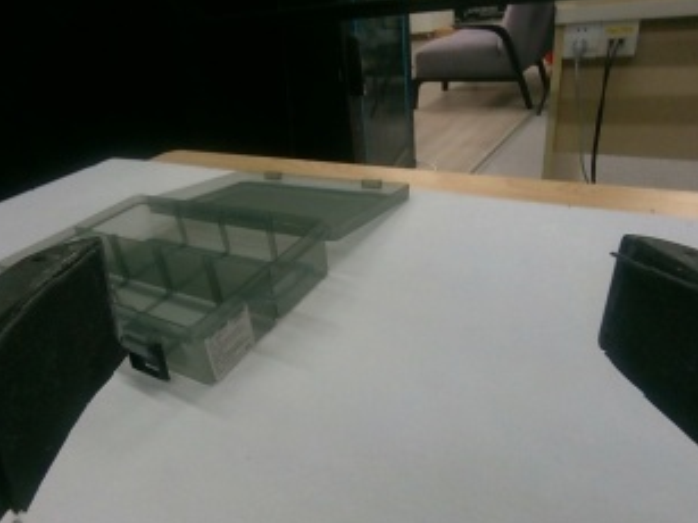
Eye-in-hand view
Operator: Measure the straight-line distance from the spot at <355, 305> to the spot at <469, 69>. Give it in millimetres.
Robot: Approximately 3343mm.
Operator: Measure the straight-line distance from the spot at <314, 208> to the spot at <85, 205>. Give it in millimetres.
Robot: Approximately 287mm.
Operator: Measure the straight-line distance from the spot at <617, 226> to the spot at <667, 353>. Give it in millimetres.
Robot: Approximately 326mm.
Operator: Tell me the distance between the camera and the spot at <469, 69>. Give it in millimetres.
Robot: Approximately 3297mm.
Operator: From this vantage point, how far off is the spot at <667, 353>? Give it in millimetres.
Robot: Approximately 75mm.
Operator: Tell me the distance between the camera and the spot at <314, 208>. Give it in millimetres.
Robot: Approximately 451mm.
